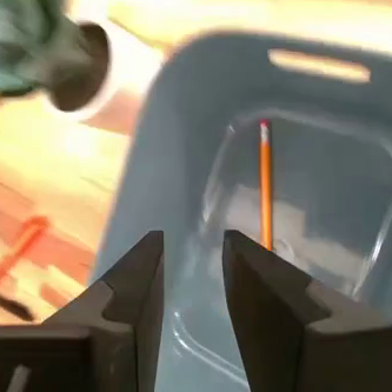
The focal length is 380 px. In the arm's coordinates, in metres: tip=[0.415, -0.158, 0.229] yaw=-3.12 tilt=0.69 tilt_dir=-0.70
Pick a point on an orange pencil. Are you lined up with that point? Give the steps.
Orange pencil: pixel (266, 186)
Going straight down, the gripper lands at: (328, 224)
Offset right in the image ≈ -0.049 m
Offset up in the image ≈ 0.032 m
Image right, in the arm's axes = (cos(yaw), sin(yaw)) = (cos(-3.12), sin(-3.12)) = (-1.000, -0.022)
Image up, in the arm's axes = (-sin(yaw), cos(yaw)) = (0.022, -1.000)
Move = offset right × image right + offset up × image up = -0.049 × (-1.000, -0.022) + 0.032 × (0.022, -1.000) = (0.050, -0.031) m
Target = tip + move = (0.415, -0.158) + (0.050, -0.031) = (0.465, -0.189) m
Distance to move = √(0.050² + (-0.031)²) = 0.059 m
Lined up (within 0.02 m)? 0.059 ≥ 0.02, so no
